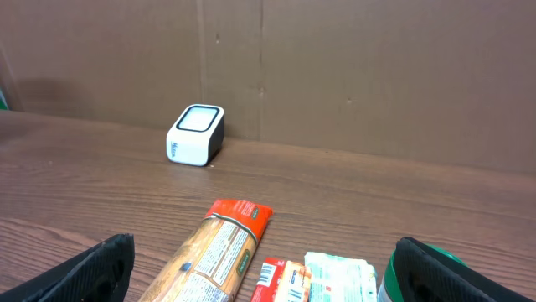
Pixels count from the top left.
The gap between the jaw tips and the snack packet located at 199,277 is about 19.5 centimetres.
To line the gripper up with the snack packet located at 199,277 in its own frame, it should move 6.3 centimetres left and 14.6 centimetres down.
